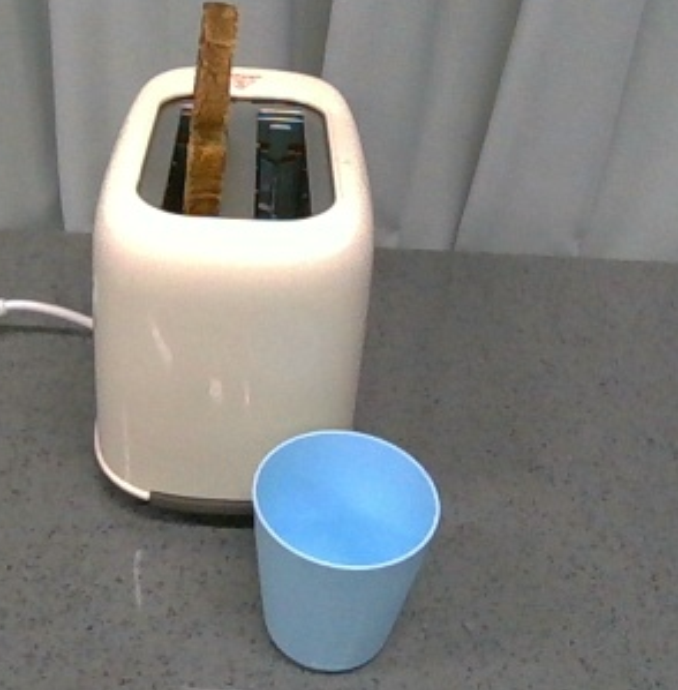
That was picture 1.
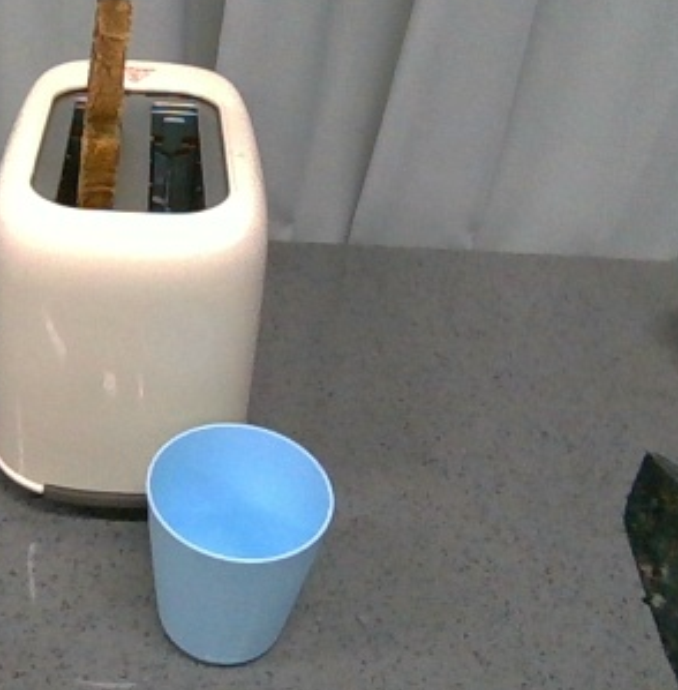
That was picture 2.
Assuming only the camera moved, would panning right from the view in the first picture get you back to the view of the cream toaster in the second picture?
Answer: yes
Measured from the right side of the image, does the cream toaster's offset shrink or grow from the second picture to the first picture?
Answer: shrink
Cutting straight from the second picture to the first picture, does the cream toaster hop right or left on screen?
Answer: right
